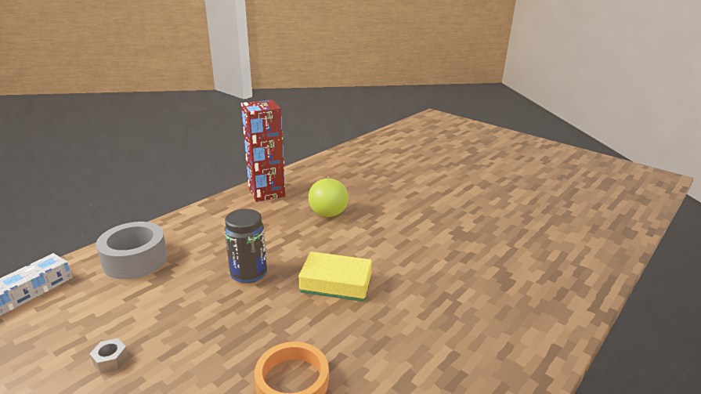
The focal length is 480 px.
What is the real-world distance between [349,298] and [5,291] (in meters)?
0.52

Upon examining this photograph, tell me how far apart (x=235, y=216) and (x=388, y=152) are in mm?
635

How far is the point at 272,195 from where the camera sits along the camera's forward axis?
1.06 metres

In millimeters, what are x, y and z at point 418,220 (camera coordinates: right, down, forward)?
(143, 49, 1000)

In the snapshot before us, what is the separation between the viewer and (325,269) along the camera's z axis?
78.7 centimetres

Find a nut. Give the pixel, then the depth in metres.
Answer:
(111, 360), 0.632 metres

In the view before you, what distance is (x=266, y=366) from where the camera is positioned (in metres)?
0.64

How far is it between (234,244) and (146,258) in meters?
0.17

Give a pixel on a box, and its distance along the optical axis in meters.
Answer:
[264,149], 1.006 meters

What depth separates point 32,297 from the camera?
0.76m

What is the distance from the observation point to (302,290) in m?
0.79

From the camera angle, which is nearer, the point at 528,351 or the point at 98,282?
the point at 528,351

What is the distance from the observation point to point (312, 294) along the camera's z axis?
2.572 feet

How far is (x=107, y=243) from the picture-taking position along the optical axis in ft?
2.72

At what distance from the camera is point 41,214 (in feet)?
7.49

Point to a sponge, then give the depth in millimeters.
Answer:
[336, 276], 771 millimeters

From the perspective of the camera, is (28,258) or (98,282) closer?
(98,282)

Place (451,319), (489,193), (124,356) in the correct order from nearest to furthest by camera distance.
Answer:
(124,356) → (451,319) → (489,193)

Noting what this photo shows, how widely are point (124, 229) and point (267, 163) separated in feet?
1.01

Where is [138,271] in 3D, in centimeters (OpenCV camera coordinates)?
(-35.9, 12.6, 80.9)
